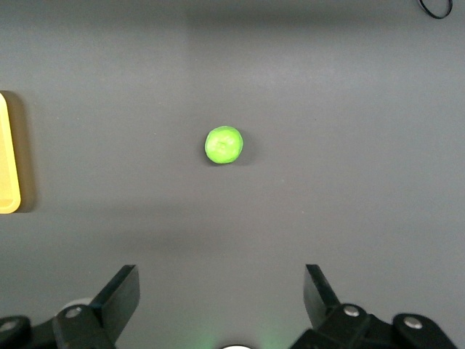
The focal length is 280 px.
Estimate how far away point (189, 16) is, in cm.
54.7
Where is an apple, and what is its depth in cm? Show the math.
Location: (224, 145)
Opposite edges: (205, 145), (243, 145)
Size in the image = 243 − 205 = 38 px
Real size ≈ 7.2 cm
Distance from the camera = focal length × real size / size in the image = 280 × 7.2 / 38 = 53.1 cm
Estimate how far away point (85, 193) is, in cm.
61.8
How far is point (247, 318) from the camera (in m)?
0.676
